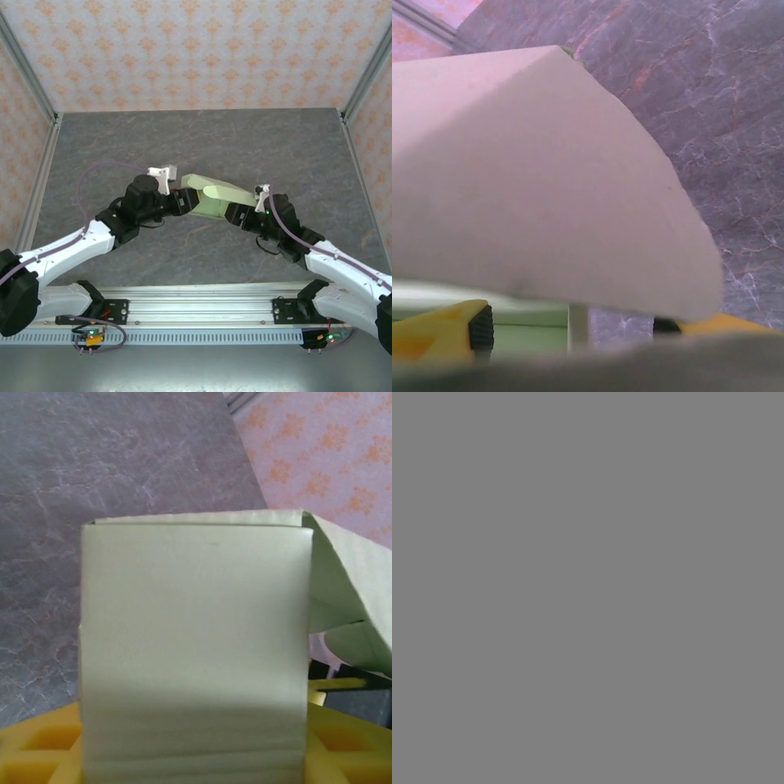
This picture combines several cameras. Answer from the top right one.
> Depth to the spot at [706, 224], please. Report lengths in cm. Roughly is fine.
21 cm.
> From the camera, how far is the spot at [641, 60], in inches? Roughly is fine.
11 in.
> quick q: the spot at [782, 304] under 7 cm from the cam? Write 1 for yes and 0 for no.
0
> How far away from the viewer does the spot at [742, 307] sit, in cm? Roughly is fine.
18 cm.
